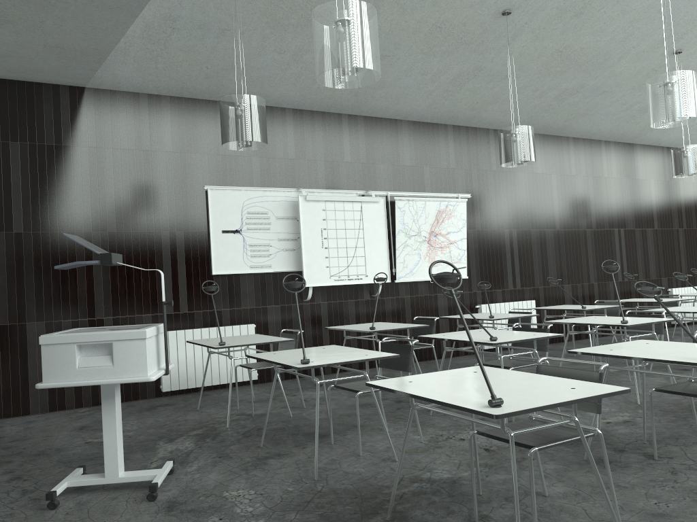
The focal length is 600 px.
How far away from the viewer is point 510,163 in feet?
20.8

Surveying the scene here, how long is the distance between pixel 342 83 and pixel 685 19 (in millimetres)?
5729

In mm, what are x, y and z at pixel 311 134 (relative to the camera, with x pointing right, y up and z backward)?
(-457, 1564, -7437)

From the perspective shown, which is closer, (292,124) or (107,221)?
(107,221)

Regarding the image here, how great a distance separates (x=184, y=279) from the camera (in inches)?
257

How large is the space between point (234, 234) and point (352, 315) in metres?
1.80

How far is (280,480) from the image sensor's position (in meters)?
3.52

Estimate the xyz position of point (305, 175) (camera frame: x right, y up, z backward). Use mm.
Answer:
(-526, 1047, -7341)

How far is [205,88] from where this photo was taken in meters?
6.64

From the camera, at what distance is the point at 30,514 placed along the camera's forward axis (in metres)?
3.17

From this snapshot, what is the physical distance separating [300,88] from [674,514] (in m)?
5.67

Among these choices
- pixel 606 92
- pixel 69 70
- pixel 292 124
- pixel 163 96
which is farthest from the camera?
pixel 606 92

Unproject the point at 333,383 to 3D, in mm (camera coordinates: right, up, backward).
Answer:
(-170, -1360, -6717)

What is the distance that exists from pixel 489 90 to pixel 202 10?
3.92 metres

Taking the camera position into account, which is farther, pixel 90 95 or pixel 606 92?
pixel 606 92

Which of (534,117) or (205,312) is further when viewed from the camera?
(534,117)

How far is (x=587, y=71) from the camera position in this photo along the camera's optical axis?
786 cm

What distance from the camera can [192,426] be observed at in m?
4.97

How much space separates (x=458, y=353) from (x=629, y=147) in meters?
5.11

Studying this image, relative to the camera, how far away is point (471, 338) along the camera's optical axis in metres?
2.27

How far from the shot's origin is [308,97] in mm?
7194

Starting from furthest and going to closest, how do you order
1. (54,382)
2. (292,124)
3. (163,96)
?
(292,124)
(163,96)
(54,382)

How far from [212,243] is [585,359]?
4.74 metres
